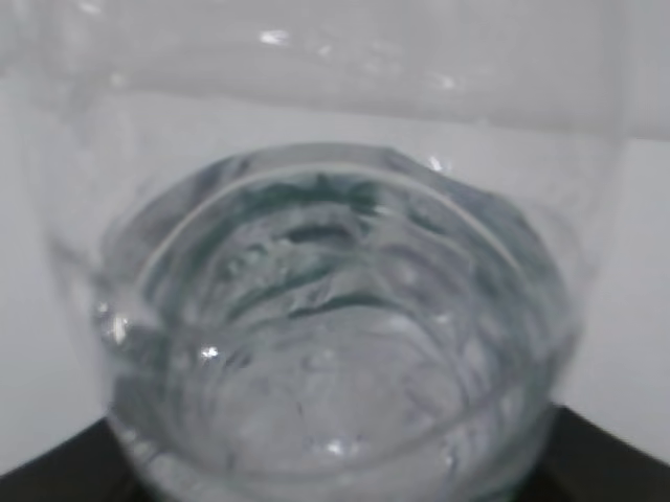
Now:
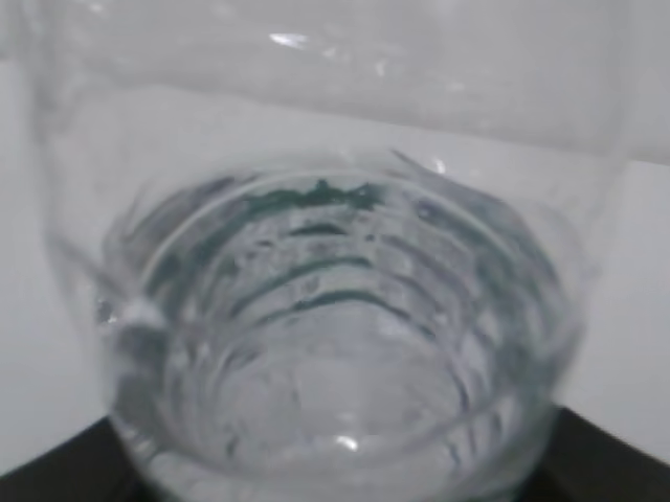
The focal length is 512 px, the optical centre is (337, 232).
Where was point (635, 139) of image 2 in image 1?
[576, 104]
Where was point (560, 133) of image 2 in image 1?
[497, 103]
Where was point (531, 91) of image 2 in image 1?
[462, 57]
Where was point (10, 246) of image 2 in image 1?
out of view
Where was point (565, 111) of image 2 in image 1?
[501, 78]
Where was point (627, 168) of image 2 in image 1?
[571, 135]
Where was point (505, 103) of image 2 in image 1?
[436, 72]
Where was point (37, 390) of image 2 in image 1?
out of view
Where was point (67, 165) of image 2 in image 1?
out of view
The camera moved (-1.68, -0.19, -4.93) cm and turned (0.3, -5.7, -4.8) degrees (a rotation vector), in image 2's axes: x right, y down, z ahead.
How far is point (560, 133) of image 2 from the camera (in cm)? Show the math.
Match in image 1: (497, 103)
Lens distortion: small
Without the rotation = (497, 103) rotated by (-0.3, 5.7, 4.8) degrees = (565, 117)
Disparity in y = 117 - 133 = -16 px
Pixels from centre = 117 - 232 = -115 px
Depth = (focal length * move down - pixels from centre * move ahead) / disparity = (512 * (-0.19) - (-115) * (-4.93)) / (-16) = (-97.28 - 566.95) / (-16) = -664.23 / (-16) = 41.5 cm
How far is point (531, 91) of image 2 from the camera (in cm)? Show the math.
Match in image 1: (462, 57)
Lens distortion: small
Without the rotation = (462, 57) rotated by (-0.3, 5.7, 4.8) degrees = (532, 68)
Disparity in y = 68 - 91 = -23 px
Pixels from centre = 68 - 232 = -164 px
Depth = (focal length * move down - pixels from centre * move ahead) / disparity = (512 * (-0.19) - (-164) * (-4.93)) / (-23) = (-97.28 - 808.52) / (-23) = -905.8 / (-23) = 39.4 cm
